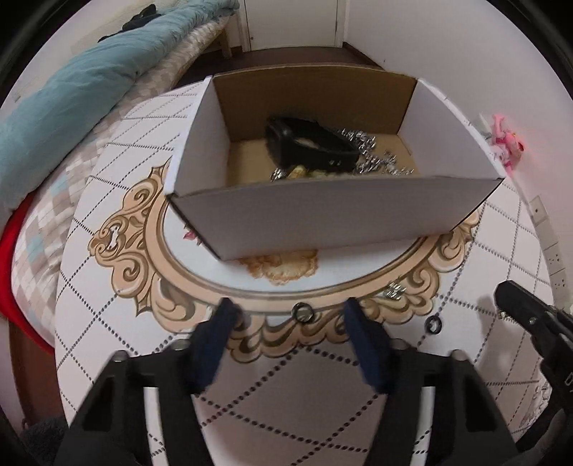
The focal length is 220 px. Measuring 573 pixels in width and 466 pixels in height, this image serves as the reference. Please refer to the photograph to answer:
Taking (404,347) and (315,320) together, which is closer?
(404,347)

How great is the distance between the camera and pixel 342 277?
0.428ft

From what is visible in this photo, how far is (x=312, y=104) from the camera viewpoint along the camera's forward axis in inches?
6.05

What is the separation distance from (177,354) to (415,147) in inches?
8.83

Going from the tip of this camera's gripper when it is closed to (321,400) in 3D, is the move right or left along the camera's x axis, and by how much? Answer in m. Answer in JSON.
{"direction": "right", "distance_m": 0.019}

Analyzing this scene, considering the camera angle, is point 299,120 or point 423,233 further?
point 299,120

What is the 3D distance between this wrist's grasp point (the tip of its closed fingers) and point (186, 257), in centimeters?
7.4

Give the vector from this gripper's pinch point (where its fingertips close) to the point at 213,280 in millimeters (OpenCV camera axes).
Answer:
(-47, -12, 2)

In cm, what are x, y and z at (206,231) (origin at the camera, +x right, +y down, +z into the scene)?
(-3.9, -0.6, 9.9)

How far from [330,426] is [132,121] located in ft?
1.346

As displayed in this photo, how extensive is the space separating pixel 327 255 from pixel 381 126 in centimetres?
14.1

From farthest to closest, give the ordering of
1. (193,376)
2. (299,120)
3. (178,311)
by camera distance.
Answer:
(299,120) → (178,311) → (193,376)

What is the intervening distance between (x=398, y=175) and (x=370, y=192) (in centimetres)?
1.4

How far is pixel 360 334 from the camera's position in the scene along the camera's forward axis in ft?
0.285

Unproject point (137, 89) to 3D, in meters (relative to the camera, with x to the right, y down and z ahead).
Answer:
(-0.309, -0.314, 0.285)

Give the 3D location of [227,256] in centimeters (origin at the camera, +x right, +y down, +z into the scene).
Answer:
(-3.6, 0.8, 12.9)

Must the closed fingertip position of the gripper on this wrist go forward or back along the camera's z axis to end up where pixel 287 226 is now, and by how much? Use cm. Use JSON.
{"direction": "back", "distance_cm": 2.7}

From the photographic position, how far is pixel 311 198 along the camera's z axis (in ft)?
0.279

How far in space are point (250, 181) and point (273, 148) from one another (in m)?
0.030

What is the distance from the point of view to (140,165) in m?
0.182

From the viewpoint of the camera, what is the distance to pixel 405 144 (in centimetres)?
17.6

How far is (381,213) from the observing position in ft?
0.335

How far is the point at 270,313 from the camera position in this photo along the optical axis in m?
0.123

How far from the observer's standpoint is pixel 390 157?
170 mm

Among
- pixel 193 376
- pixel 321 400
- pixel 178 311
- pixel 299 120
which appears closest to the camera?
pixel 193 376

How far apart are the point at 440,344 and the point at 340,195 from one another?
0.391 feet
